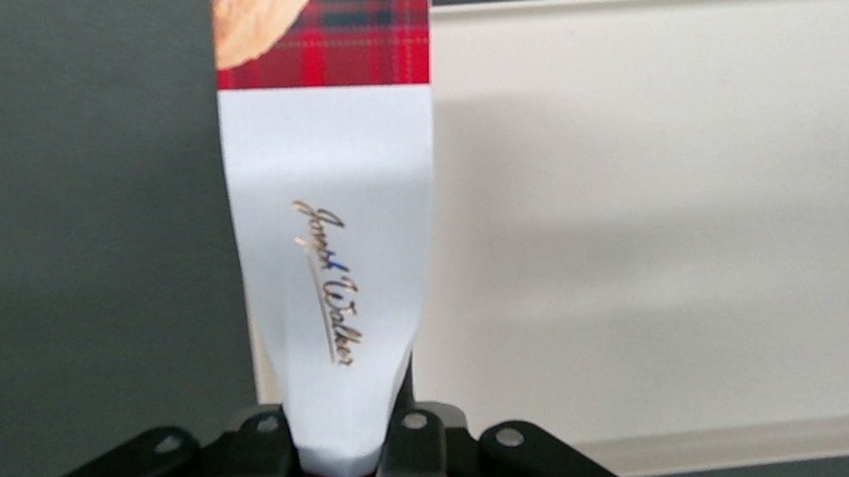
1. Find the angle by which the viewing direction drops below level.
about 76 degrees
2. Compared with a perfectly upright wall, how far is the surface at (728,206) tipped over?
about 90 degrees
